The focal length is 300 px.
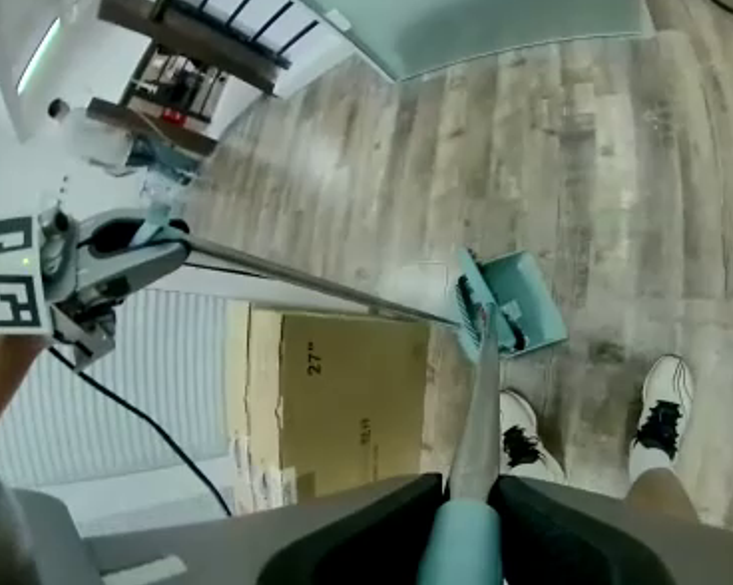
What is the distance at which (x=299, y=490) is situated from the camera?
53.3 centimetres

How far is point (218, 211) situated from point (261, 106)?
2.711 ft

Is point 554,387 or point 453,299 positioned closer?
point 554,387

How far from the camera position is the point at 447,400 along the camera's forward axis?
770 mm

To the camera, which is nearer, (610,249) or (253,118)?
(610,249)

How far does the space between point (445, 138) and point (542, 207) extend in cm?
42.0

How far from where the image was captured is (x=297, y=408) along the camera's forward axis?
0.547m

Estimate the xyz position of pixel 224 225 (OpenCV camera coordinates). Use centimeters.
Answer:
(-101.7, -47.2, 220.0)

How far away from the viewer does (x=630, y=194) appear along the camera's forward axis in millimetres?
491

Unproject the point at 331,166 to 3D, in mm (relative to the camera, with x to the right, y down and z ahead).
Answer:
(-166, -538, 1314)

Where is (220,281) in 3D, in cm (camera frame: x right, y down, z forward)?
(-33.9, -2.9, 71.7)

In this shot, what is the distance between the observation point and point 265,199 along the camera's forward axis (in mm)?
1737

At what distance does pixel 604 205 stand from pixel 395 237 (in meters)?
0.622

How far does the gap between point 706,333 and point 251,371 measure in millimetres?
926

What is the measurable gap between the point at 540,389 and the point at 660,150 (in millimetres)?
649

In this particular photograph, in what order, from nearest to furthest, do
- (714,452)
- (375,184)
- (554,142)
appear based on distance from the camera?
(714,452) < (554,142) < (375,184)

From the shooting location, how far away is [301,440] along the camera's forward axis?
54.7 cm

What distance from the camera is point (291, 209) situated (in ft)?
4.911

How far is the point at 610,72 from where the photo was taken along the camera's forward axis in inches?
21.26

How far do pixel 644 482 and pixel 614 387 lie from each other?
260 mm

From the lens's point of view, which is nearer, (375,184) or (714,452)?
(714,452)

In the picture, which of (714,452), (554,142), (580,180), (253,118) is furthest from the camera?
(253,118)

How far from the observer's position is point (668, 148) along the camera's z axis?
0.430 m
